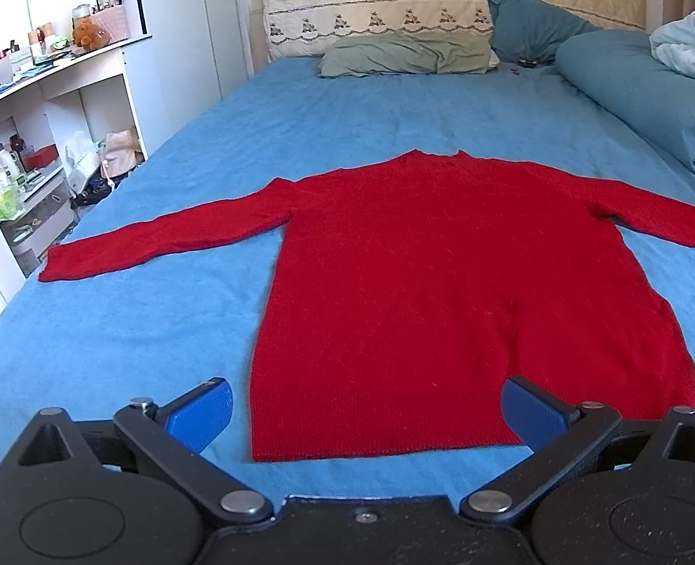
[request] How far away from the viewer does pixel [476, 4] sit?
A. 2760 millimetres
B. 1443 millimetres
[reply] B
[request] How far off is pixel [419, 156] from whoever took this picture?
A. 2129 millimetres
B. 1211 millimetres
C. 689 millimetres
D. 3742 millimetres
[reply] C
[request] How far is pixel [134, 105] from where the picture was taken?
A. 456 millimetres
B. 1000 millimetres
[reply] B
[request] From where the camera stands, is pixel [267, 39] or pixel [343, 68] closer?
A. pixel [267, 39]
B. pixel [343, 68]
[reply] B
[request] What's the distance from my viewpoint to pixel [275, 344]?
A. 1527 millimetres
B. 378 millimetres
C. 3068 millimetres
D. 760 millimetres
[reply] B
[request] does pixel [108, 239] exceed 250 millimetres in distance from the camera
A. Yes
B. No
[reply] A
